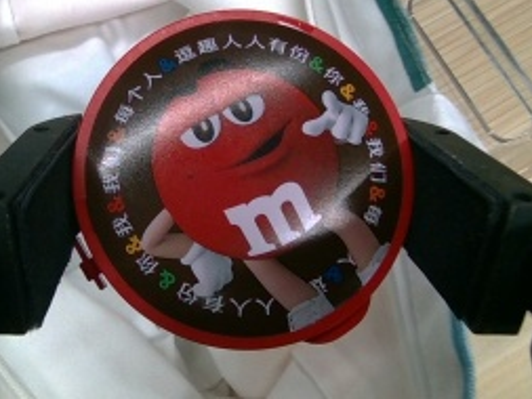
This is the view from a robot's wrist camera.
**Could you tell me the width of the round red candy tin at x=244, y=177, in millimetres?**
roughly 64 mm

